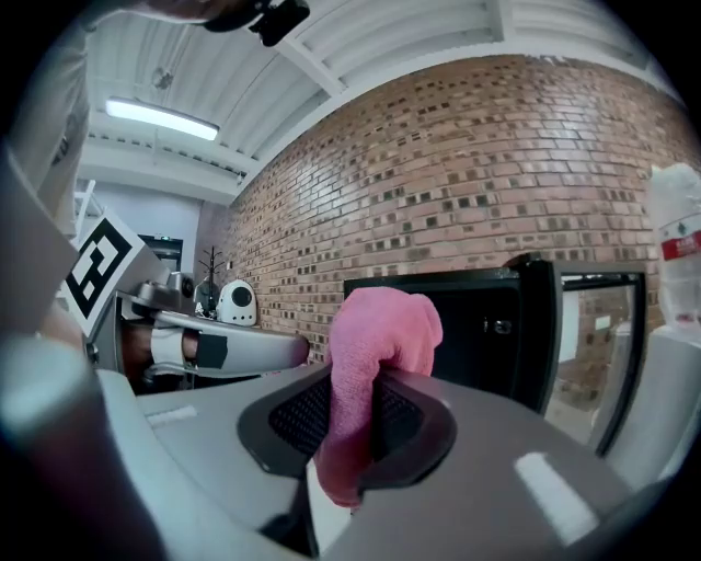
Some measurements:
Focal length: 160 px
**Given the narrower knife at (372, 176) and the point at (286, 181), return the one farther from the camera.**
can't see any narrower knife

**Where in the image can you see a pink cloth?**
(381, 328)

